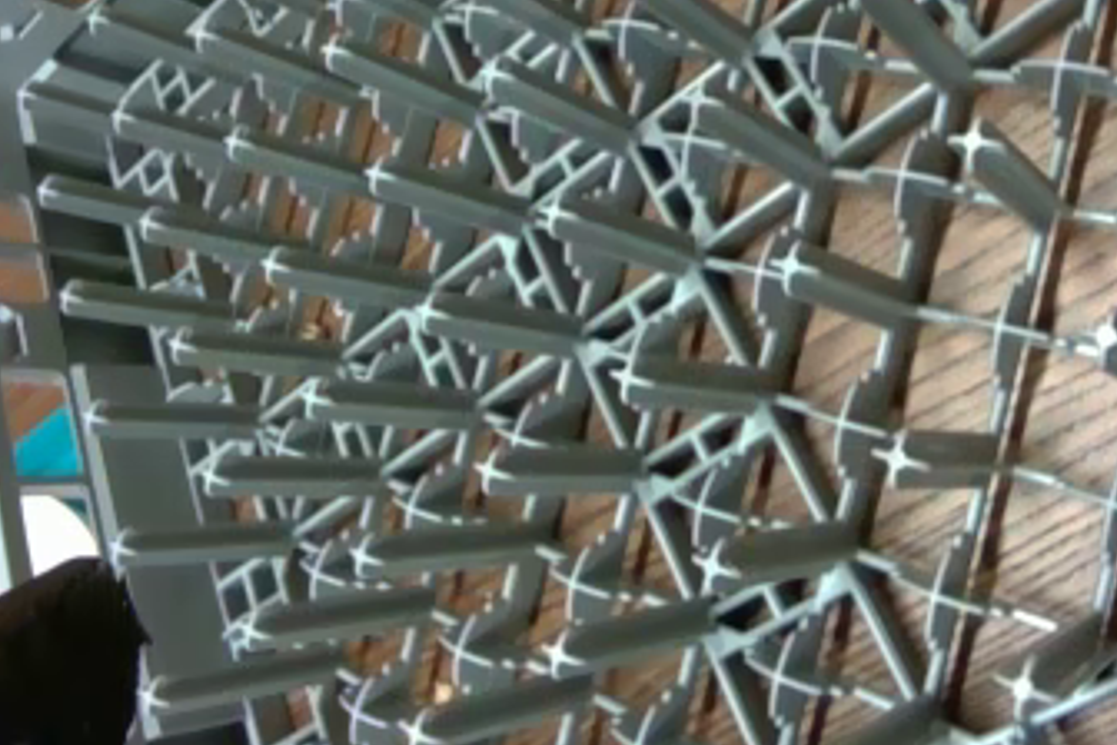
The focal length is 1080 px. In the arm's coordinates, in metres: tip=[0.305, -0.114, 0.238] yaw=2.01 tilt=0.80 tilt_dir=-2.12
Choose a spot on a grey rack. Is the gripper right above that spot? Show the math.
Grey rack: pixel (340, 201)
Going straight down, the gripper lands at: (1067, 518)
Gap right in the picture ~ -0.282 m
Gap up in the picture ~ 0.122 m
Picture right, in the arm's axes = (cos(yaw), sin(yaw)) = (cos(2.01), sin(2.01)) = (-0.425, 0.905)
Picture up, in the arm's axes = (-sin(yaw), cos(yaw)) = (-0.905, -0.425)
Move = gap right * picture right + gap up * picture up = -0.282 * (-0.425, 0.905) + 0.122 * (-0.905, -0.425) = (0.009, -0.307) m
Goal = tip + move = (0.305, -0.114) + (0.009, -0.307) = (0.314, -0.421) m
Length of the move = sqrt(0.009**2 + (-0.307)**2) = 0.307 m
Lined up (within 0.02 m)? 0.307 >= 0.02, so no
